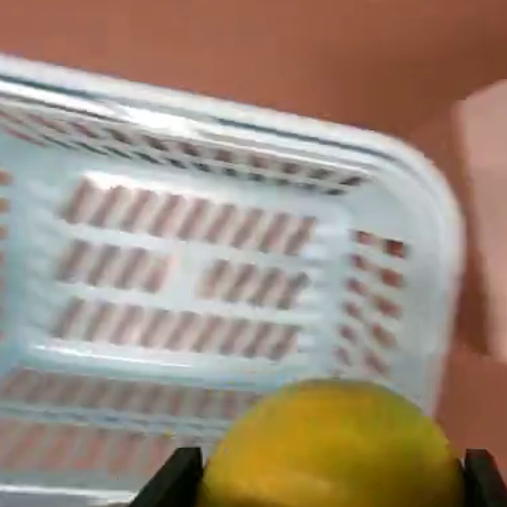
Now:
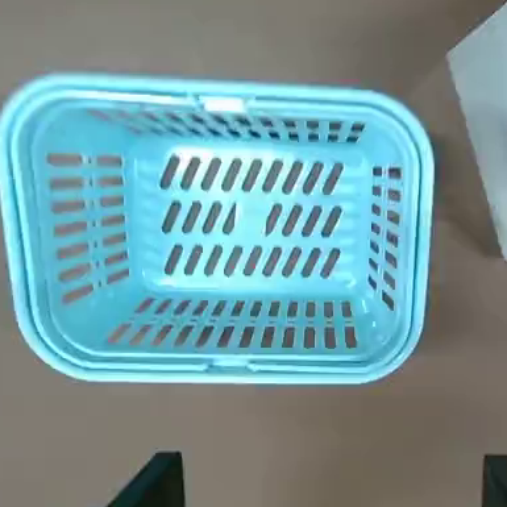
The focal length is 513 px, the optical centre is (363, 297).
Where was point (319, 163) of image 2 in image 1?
[285, 216]
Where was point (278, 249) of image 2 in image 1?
[218, 319]
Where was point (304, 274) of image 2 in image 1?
[249, 356]
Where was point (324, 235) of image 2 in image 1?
[281, 306]
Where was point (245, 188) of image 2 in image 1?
[182, 235]
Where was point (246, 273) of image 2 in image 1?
[171, 346]
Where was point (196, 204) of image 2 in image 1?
[111, 248]
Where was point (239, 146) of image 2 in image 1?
[177, 180]
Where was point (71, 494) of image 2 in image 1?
out of view
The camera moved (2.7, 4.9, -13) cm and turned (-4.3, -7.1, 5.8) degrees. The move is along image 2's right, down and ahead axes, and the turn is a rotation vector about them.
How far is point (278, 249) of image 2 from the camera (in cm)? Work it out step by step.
In image 1: (218, 319)
Lens distortion: small
Without the rotation = (218, 319) rotated by (4.3, 7.1, -5.8) degrees = (286, 291)
Shift in y = 291 − 249 = 42 px
Pixels from centre = 291 − 297 = -6 px
Depth = (focal length × move down − pixels from centre × move ahead) / shift = (513 × 4.9 − (-6) × (-13)) / 42 = (2513.7 − 78) / 42 = 2435.7 / 42 = 58.0 cm
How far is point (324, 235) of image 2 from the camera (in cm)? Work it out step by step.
In image 1: (281, 306)
Lens distortion: small
Without the rotation = (281, 306) rotated by (4.3, 7.1, -5.8) degrees = (344, 273)
Shift in y = 273 − 235 = 38 px
Pixels from centre = 273 − 297 = -24 px
Depth = (focal length × move down − pixels from centre × move ahead) / shift = (513 × 4.9 − (-24) × (-13)) / 38 = (2513.7 − 312) / 38 = 2201.7 / 38 = 57.9 cm
